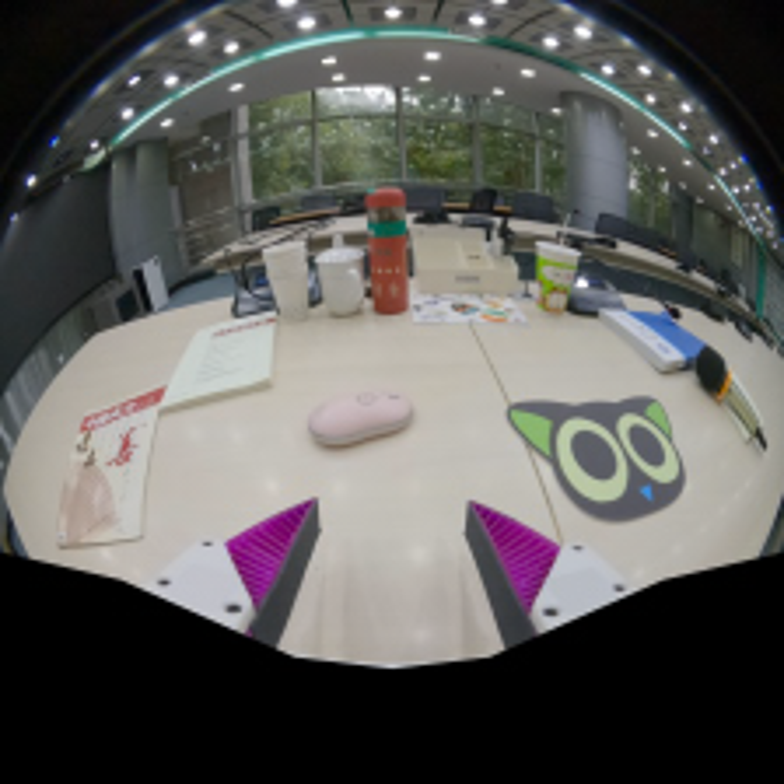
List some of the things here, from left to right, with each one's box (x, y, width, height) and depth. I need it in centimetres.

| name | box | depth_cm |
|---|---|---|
| pale green notebook | [161, 315, 115, 95] | 43.0 |
| pink computer mouse | [308, 392, 105, 52] | 29.1 |
| white mug | [315, 248, 49, 67] | 47.1 |
| red thermos bottle | [364, 189, 46, 126] | 42.2 |
| colorful sticker sheet | [413, 294, 115, 32] | 54.3 |
| cat face mouse pad | [508, 396, 178, 126] | 24.8 |

